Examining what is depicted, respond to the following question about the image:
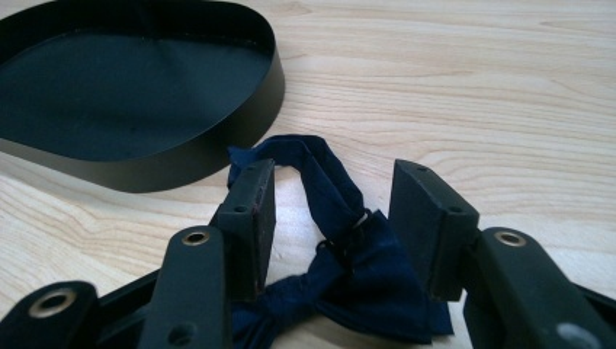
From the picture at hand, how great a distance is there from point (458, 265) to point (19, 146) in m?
0.23

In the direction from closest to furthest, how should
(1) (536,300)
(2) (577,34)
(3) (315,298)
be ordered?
1. (1) (536,300)
2. (3) (315,298)
3. (2) (577,34)

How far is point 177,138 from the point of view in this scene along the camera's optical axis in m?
0.20

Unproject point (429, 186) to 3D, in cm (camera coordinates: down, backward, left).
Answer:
(0.3, -8.2, -3.2)

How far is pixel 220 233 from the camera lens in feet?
0.23

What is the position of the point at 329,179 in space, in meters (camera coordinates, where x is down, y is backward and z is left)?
(0.002, -0.134, -0.009)

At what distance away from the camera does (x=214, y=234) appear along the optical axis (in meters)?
0.07

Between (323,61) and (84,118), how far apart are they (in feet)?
0.58

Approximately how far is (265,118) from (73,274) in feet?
0.42

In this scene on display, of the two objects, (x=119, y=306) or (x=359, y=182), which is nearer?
(x=119, y=306)

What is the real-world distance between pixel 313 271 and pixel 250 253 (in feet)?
0.18

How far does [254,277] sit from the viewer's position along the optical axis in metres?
0.07

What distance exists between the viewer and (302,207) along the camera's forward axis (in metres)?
0.16

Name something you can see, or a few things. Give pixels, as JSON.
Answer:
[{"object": "dark blue bow tie", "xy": [363, 284]}]

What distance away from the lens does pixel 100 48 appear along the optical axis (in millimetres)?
285

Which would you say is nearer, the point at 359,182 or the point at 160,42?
the point at 359,182

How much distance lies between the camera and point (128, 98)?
234 mm

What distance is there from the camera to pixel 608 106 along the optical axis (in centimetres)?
16.8
